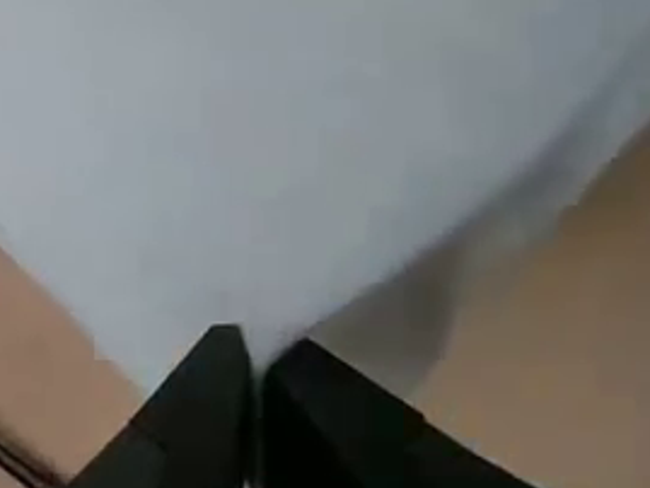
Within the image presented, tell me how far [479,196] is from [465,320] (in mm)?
23

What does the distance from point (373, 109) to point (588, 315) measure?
0.049m

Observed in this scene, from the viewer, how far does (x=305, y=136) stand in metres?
0.137

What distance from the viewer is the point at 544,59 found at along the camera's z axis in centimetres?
12.3

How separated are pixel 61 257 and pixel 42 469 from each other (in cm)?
6.2

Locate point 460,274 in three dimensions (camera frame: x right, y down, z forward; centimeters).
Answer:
(2.2, 0.5, 14.1)

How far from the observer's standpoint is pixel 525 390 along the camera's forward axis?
0.146m

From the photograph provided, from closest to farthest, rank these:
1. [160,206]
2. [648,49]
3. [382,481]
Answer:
[382,481] < [648,49] < [160,206]

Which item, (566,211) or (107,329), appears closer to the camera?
(566,211)

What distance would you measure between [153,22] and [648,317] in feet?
0.314

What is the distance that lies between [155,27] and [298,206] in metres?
0.041

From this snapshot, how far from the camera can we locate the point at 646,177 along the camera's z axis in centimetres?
12.7

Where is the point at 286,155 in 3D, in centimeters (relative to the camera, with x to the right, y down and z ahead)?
(-0.7, -1.6, 13.9)

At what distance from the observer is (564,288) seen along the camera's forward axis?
0.137 m

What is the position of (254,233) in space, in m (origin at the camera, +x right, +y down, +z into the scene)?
(-0.013, -0.002, 0.146)

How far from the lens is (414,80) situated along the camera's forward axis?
0.129m

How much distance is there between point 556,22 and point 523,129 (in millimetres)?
16

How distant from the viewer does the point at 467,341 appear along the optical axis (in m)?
0.145

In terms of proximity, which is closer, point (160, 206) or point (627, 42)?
point (627, 42)

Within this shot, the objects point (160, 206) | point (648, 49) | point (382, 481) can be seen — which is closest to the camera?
point (382, 481)

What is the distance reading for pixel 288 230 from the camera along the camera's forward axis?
0.144 m

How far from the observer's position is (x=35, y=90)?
0.480 ft

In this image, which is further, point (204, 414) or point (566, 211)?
point (566, 211)
